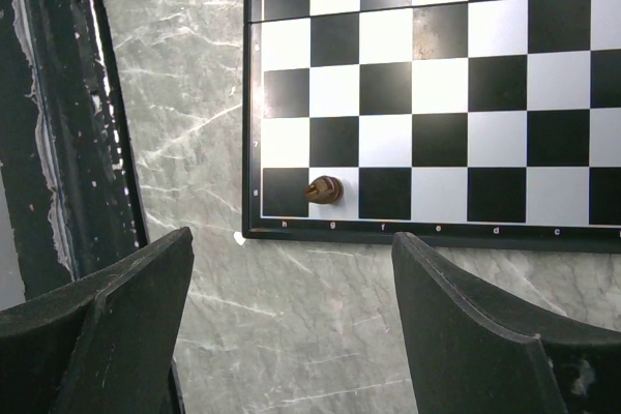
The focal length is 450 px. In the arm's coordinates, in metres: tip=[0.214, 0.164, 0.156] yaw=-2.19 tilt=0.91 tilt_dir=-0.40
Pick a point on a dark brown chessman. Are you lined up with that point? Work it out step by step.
Dark brown chessman: at (325, 190)
Going straight down, the gripper lands at: (357, 218)
Offset right in the picture ≈ -0.012 m
Offset up in the picture ≈ 0.017 m
Picture right, in the arm's axes = (cos(yaw), sin(yaw)) = (cos(-2.19), sin(-2.19)) = (-0.580, -0.814)
Picture up, in the arm's axes = (-sin(yaw), cos(yaw)) = (0.814, -0.580)
Move = offset right · picture right + offset up · picture up = -0.012 · (-0.580, -0.814) + 0.017 · (0.814, -0.580) = (0.021, 0.000) m
Target = tip + move = (0.214, 0.164) + (0.021, 0.000) = (0.235, 0.164) m
Length of the move = √(0.021² + 0.000²) = 0.021 m
Lined up (within 0.02 m)? 0.021 ≥ 0.02, so no
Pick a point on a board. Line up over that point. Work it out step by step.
Board: at (486, 77)
Going straight down, the gripper lands at: (357, 218)
Offset right in the picture ≈ 0.075 m
Offset up in the picture ≈ 0.081 m
Picture right, in the arm's axes = (cos(yaw), sin(yaw)) = (cos(-2.19), sin(-2.19)) = (-0.580, -0.814)
Picture up, in the arm's axes = (-sin(yaw), cos(yaw)) = (0.814, -0.580)
Move = offset right · picture right + offset up · picture up = 0.075 · (-0.580, -0.814) + 0.081 · (0.814, -0.580) = (0.022, -0.108) m
Target = tip + move = (0.214, 0.164) + (0.022, -0.108) = (0.236, 0.056) m
Length of the move = √(0.022² + (-0.108)²) = 0.110 m
Already lined up (within 0.02 m)? 0.110 ≥ 0.02, so no
